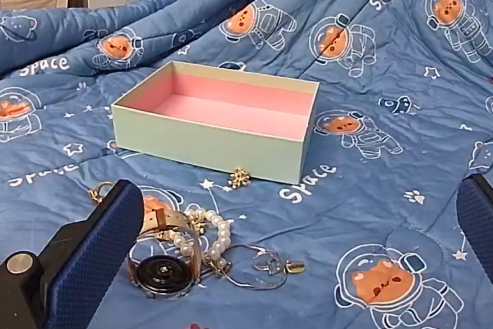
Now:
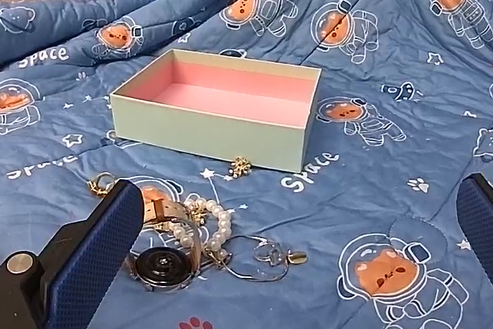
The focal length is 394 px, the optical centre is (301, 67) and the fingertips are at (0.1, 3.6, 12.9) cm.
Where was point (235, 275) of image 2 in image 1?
[235, 283]
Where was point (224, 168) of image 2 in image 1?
[223, 179]
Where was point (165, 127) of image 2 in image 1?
[165, 138]
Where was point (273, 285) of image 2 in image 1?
[272, 293]
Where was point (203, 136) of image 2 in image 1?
[202, 147]
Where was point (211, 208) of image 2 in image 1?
[210, 218]
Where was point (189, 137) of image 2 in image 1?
[189, 148]
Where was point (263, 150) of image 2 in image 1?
[262, 162]
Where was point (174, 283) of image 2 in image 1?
[174, 290]
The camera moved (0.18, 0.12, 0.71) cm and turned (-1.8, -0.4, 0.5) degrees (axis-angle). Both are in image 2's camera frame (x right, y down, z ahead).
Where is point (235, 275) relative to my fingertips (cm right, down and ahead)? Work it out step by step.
Same point in image 1: (235, 283)
Lens distortion: too large to triangulate
Depth by eye ≈ 23.8 cm
Right of the camera ≈ -4.5 cm
Down from the camera ≈ 14.1 cm
From the fingertips = (right, down, depth) - fingertips = (-4.5, 14.1, 23.8) - (0.1, 3.6, 12.9) = (-4.6, 10.5, 10.9) cm
If I closed now, would that point be between the fingertips? no
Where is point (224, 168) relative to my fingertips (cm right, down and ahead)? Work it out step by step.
Same point in image 1: (223, 179)
Lens distortion: small
With the camera's turn undone = (223, 179) rotated by (1.8, 0.4, -0.5) degrees = (227, 166)
Shift in x = 227 - 224 = 3 px, too small to triangulate
Depth by eye ≈ 35.4 cm
Right of the camera ≈ -7.2 cm
Down from the camera ≈ 9.4 cm
From the fingertips = (right, down, depth) - fingertips = (-7.2, 9.4, 35.4) - (0.1, 3.6, 12.9) = (-7.3, 5.8, 22.5) cm
If I closed now, would that point be between the fingertips? no
